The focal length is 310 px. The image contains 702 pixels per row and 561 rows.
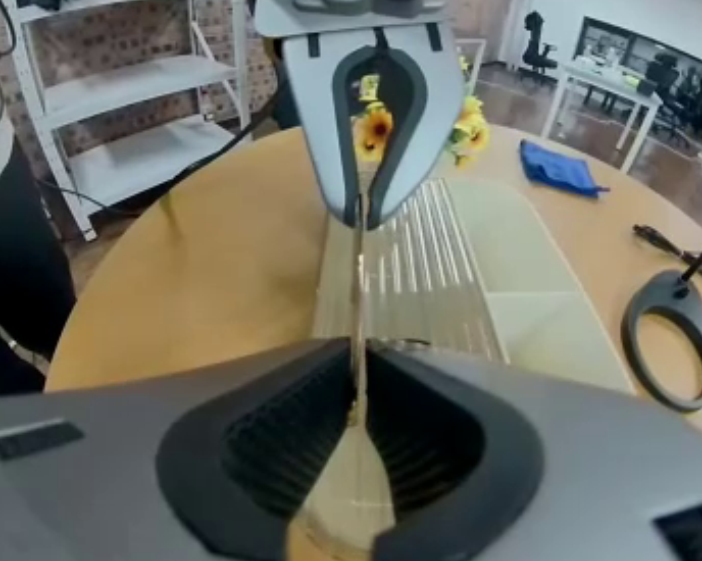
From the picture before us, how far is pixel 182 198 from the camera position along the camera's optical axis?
1.228 ft

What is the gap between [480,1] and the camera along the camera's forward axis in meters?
3.177

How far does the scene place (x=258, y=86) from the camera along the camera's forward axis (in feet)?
6.680

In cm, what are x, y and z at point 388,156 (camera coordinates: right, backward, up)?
(1.8, -13.6, 5.8)

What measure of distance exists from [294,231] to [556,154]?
1.818 feet

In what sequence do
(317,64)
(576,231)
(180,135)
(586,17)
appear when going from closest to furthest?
(317,64) < (576,231) < (180,135) < (586,17)

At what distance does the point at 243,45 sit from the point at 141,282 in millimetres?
1456

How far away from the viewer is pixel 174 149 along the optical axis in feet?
4.956

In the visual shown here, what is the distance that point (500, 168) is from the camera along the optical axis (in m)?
0.499

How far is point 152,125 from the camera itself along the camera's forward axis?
165.2 cm

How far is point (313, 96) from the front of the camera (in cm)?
12.5

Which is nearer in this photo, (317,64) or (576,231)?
(317,64)

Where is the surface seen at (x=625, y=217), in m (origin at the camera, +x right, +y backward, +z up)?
(0.484, -0.432, 0.080)

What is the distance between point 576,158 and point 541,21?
566.3 cm

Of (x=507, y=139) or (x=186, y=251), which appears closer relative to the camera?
(x=186, y=251)

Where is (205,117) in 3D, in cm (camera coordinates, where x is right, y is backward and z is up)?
(-99.9, -174.6, 104.0)

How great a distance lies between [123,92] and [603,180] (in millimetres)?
1727

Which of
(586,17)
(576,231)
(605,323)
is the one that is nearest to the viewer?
(605,323)

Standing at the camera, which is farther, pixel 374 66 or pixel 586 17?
pixel 586 17

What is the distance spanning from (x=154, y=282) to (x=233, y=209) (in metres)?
0.135

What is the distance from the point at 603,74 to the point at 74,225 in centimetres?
370.0

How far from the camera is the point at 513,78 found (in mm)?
3929

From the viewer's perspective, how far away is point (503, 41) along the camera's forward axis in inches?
167.85
